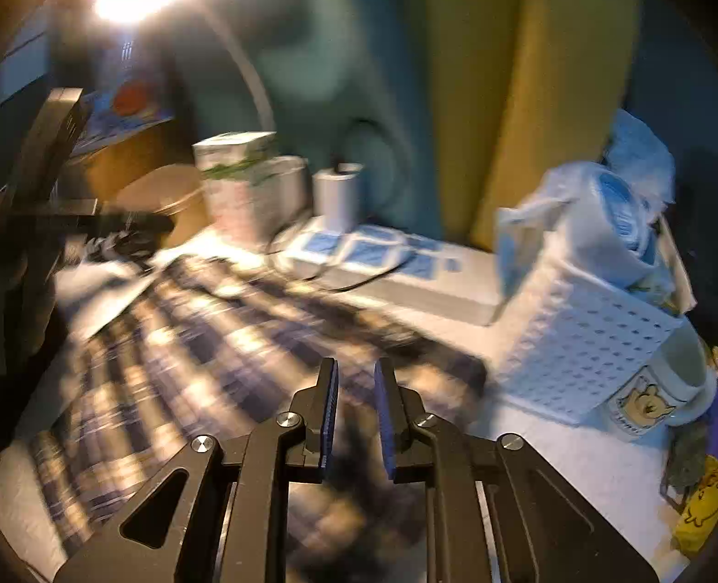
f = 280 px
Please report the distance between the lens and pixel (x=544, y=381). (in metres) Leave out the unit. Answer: 0.16
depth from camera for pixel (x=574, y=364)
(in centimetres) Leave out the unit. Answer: 14
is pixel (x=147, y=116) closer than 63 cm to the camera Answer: Yep
